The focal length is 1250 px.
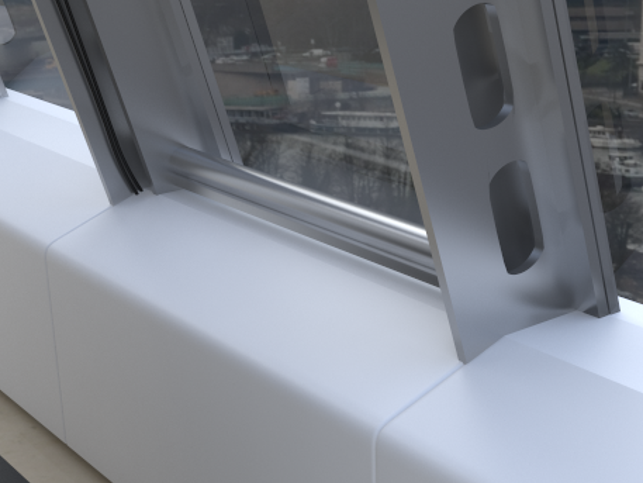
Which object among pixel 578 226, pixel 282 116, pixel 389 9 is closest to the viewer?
pixel 389 9

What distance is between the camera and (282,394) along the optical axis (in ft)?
7.92

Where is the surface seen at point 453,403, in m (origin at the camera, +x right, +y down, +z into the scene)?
(0.23, 0.28, 2.19)

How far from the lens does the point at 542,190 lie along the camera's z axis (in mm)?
2290

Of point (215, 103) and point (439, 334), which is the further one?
point (215, 103)

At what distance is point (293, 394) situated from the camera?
2381 mm

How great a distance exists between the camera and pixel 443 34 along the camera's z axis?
206 centimetres

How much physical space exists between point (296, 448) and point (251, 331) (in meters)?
0.29

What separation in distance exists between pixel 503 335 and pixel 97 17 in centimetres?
136

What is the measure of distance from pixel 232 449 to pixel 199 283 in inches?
16.0

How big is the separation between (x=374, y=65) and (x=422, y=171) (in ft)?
1.83

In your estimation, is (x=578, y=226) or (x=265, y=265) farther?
(x=265, y=265)

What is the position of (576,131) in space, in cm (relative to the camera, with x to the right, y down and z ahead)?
(44, -19, 222)

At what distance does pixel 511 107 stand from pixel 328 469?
2.44 ft

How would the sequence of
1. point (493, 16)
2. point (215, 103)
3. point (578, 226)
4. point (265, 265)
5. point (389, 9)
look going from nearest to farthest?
point (389, 9) < point (493, 16) < point (578, 226) < point (265, 265) < point (215, 103)

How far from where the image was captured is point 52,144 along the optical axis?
3871mm

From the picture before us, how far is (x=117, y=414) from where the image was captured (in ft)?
10.1

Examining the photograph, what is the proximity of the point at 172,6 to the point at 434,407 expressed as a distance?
140 centimetres

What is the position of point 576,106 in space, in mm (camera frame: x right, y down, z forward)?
(437, -232, 2189)

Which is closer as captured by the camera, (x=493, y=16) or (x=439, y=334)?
(x=493, y=16)

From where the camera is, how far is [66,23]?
308 centimetres

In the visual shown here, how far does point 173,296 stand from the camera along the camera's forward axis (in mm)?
2799

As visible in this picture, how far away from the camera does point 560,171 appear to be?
2.27 metres
